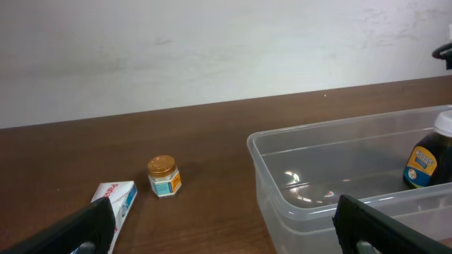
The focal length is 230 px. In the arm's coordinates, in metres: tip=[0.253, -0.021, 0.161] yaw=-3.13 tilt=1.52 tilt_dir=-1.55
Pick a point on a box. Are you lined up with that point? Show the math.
Box: at (119, 199)
Going straight down, the gripper lands: below the picture
Error right in the picture ≈ -0.143 m
Error up in the picture ≈ 0.141 m
Picture right, in the arm's axes = (cos(yaw), sin(yaw)) = (cos(-3.13), sin(-3.13)) = (-1.000, -0.012)
Picture up, in the arm's axes = (-sin(yaw), cos(yaw)) = (0.012, -1.000)
Move = error right * picture right + error up * picture up = -0.143 * (-1.000, -0.012) + 0.141 * (0.012, -1.000) = (0.145, -0.139) m
New position = tip + move = (0.253, -0.021) + (0.145, -0.139) = (0.398, -0.160) m
Length of the move = sqrt(0.145^2 + (-0.139)^2) = 0.201 m
Lined up (within 0.02 m)? 0.201 >= 0.02, so no
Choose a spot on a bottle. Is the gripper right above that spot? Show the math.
Bottle: at (429, 159)
Going straight down, the gripper lands: below the picture
Error right in the picture ≈ 0.249 m
Error up in the picture ≈ 0.164 m
Picture right, in the arm's axes = (cos(yaw), sin(yaw)) = (cos(-3.13), sin(-3.13)) = (-1.000, -0.012)
Picture up, in the arm's axes = (-sin(yaw), cos(yaw)) = (0.012, -1.000)
Move = error right * picture right + error up * picture up = 0.249 * (-1.000, -0.012) + 0.164 * (0.012, -1.000) = (-0.247, -0.167) m
New position = tip + move = (0.253, -0.021) + (-0.247, -0.167) = (0.006, -0.188) m
Length of the move = sqrt((-0.247)^2 + (-0.167)^2) = 0.298 m
Lined up (within 0.02 m)? 0.298 >= 0.02, so no
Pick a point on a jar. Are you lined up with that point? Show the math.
Jar: at (164, 176)
Going straight down, the gripper lands: below the picture
Error right in the picture ≈ -0.094 m
Error up in the picture ≈ 0.178 m
Picture right, in the arm's axes = (cos(yaw), sin(yaw)) = (cos(-3.13), sin(-3.13)) = (-1.000, -0.012)
Picture up, in the arm's axes = (-sin(yaw), cos(yaw)) = (0.012, -1.000)
Move = error right * picture right + error up * picture up = -0.094 * (-1.000, -0.012) + 0.178 * (0.012, -1.000) = (0.096, -0.177) m
New position = tip + move = (0.253, -0.021) + (0.096, -0.177) = (0.349, -0.198) m
Length of the move = sqrt(0.096^2 + (-0.177)^2) = 0.201 m
Lined up (within 0.02 m)? 0.201 >= 0.02, so no
